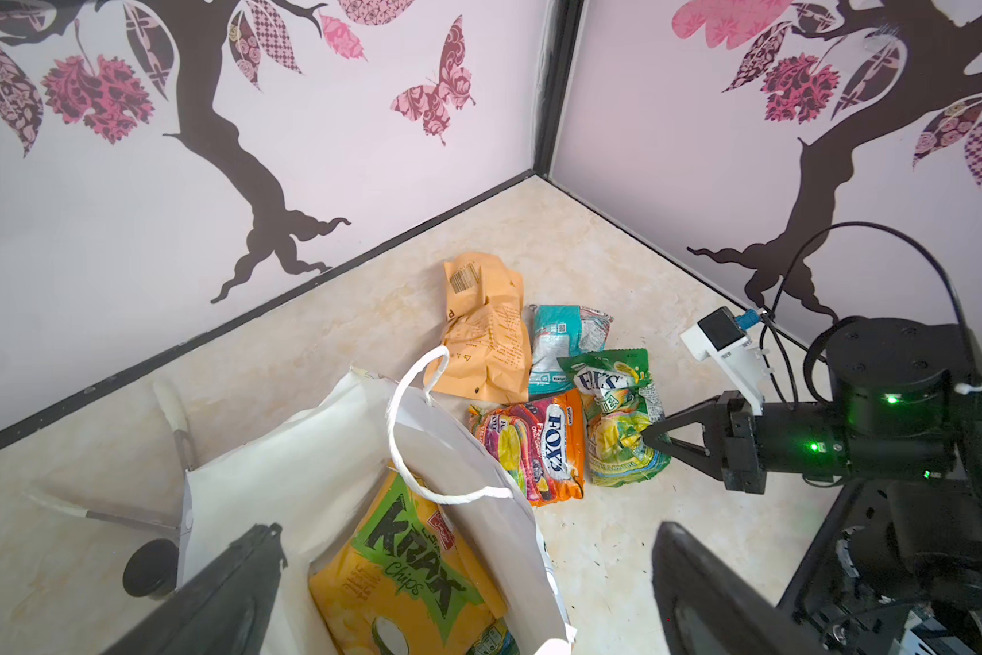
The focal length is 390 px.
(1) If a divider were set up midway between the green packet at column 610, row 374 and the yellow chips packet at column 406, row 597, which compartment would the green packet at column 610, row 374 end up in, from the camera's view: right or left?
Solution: Right.
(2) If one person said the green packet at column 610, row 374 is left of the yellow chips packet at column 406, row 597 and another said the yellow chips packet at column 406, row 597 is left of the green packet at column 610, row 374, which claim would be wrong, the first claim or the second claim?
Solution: The first claim.
